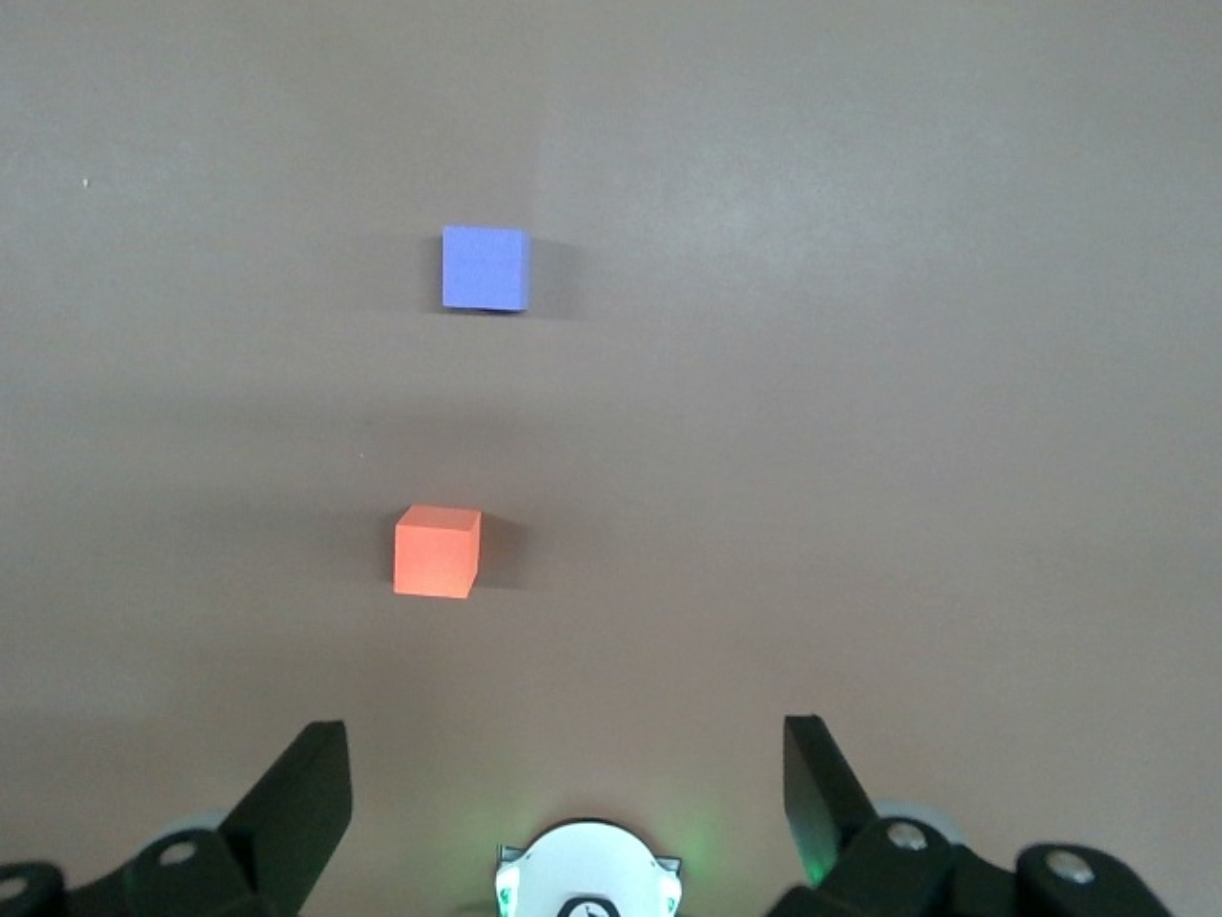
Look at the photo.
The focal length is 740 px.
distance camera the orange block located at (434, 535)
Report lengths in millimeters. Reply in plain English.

The camera is separated from the orange block located at (434, 535) by 613 mm.

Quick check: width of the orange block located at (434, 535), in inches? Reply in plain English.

Measured across, the orange block located at (434, 535) comes to 2.7 in.

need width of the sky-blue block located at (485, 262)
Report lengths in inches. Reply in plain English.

In reality, the sky-blue block located at (485, 262) is 2.5 in wide.

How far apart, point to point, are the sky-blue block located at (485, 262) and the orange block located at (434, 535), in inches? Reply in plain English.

The orange block located at (434, 535) lies at a distance from the sky-blue block located at (485, 262) of about 8.9 in.

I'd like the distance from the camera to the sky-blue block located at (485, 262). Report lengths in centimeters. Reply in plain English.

The distance from the camera to the sky-blue block located at (485, 262) is 56.4 cm.

